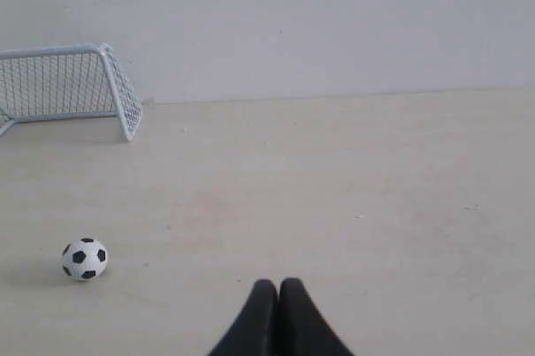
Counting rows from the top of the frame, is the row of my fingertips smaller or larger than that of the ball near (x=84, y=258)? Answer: larger
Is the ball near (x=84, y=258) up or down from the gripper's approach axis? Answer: down
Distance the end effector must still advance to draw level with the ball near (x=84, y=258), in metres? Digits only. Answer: 0.214
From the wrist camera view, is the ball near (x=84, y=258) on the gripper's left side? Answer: yes
